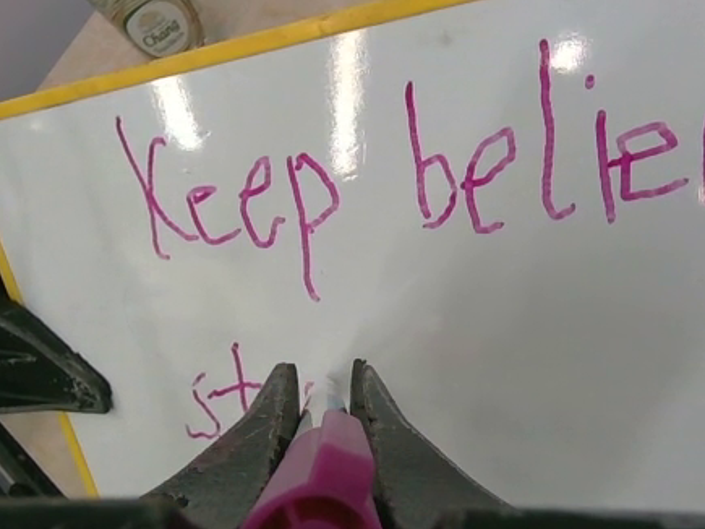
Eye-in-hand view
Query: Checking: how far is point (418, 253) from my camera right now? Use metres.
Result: 0.189
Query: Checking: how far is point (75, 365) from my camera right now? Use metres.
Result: 0.259
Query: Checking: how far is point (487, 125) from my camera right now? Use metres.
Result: 0.170
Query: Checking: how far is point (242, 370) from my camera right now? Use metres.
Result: 0.231
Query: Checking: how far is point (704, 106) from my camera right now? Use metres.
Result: 0.149
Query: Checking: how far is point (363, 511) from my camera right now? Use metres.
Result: 0.066
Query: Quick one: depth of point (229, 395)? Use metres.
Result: 0.238
